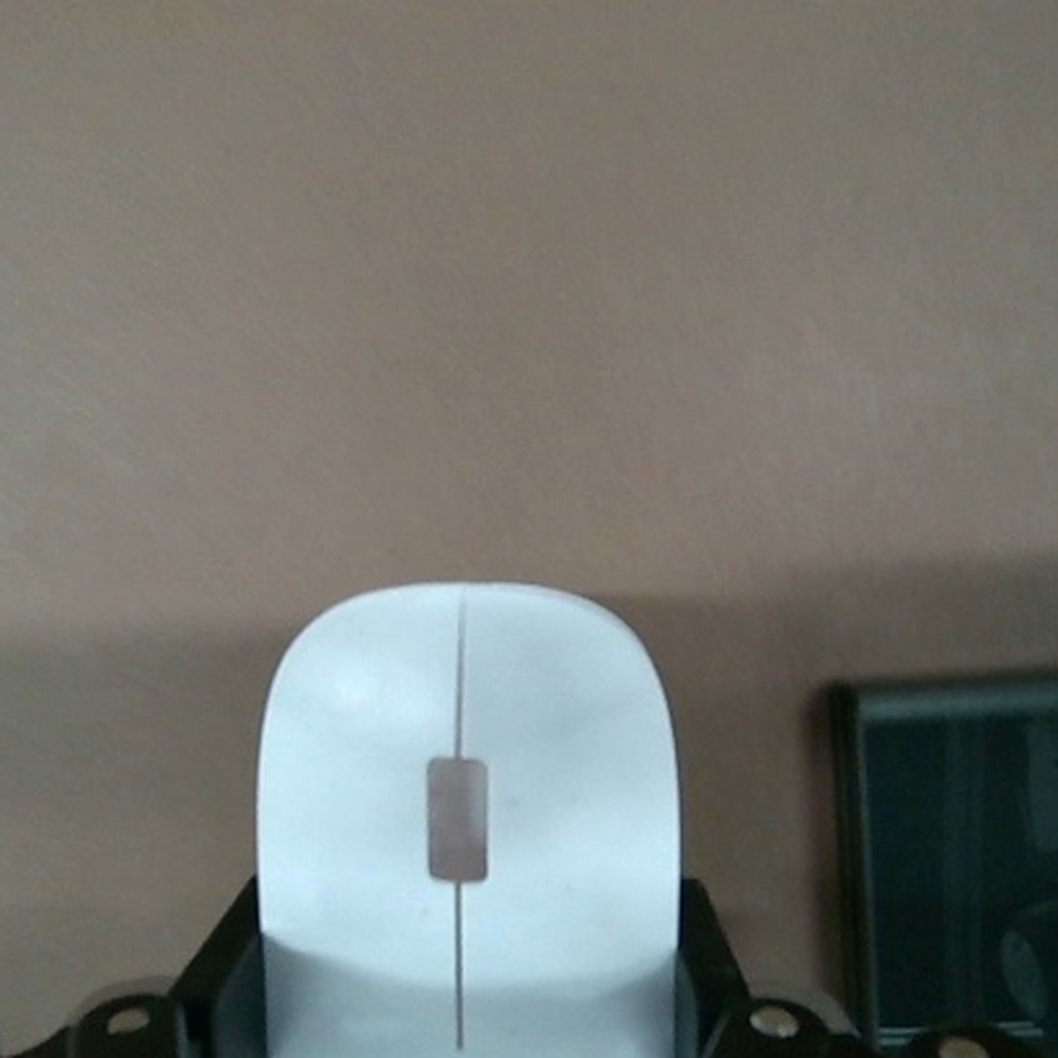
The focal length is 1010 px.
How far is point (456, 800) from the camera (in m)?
0.131
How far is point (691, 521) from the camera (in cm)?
16.9
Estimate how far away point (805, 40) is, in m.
0.164
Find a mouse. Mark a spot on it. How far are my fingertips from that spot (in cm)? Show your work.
Where the fingertips would meet: pixel (475, 964), depth ~ 16.4 cm
Mouse: pixel (469, 779), depth ~ 13.1 cm
Ahead = object depth - fingertip depth = 13.1 - 16.4 = -3.3 cm
Right of the fingertips ~ 0.1 cm
Down from the fingertips ~ -3.7 cm
Distance = sqrt(ahead**2 + right**2 + down**2) = sqrt((-3.3)**2 + 0.1**2 + (-3.7)**2) = 5.0 cm
